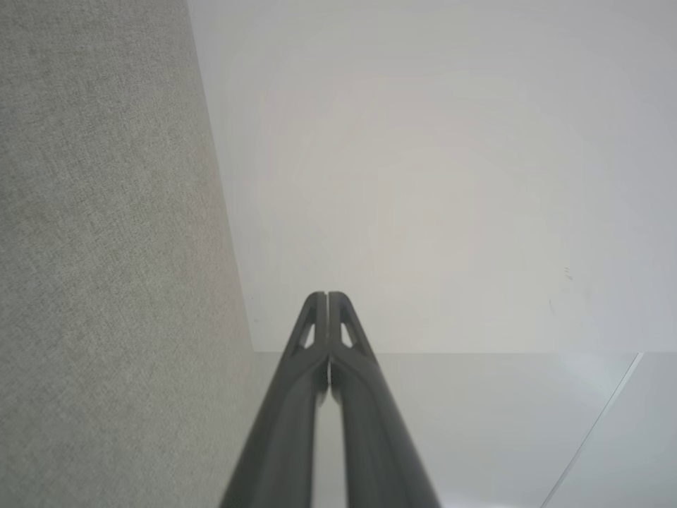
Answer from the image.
From the lens, point (x=618, y=223) is about 594 mm away.
Out of point (x=41, y=201) and point (x=232, y=80), the one further from the camera is point (x=232, y=80).
In this image, the depth of point (x=445, y=233) is roughly 625 mm.
